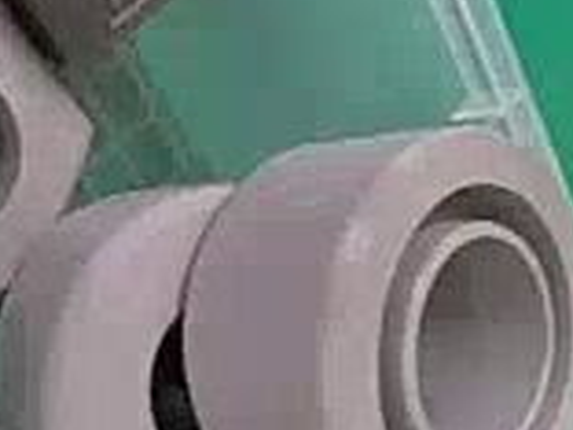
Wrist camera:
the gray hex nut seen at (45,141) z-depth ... 0.226 m
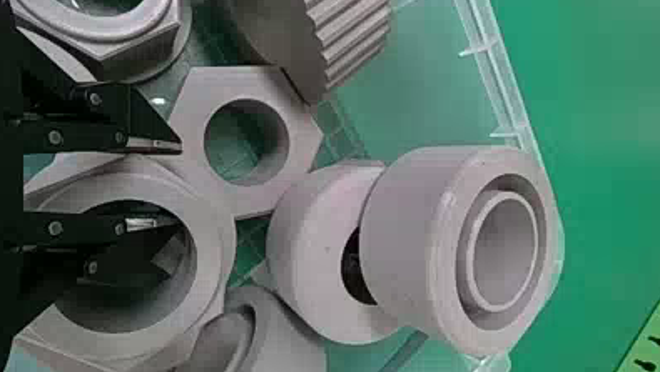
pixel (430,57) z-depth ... 0.199 m
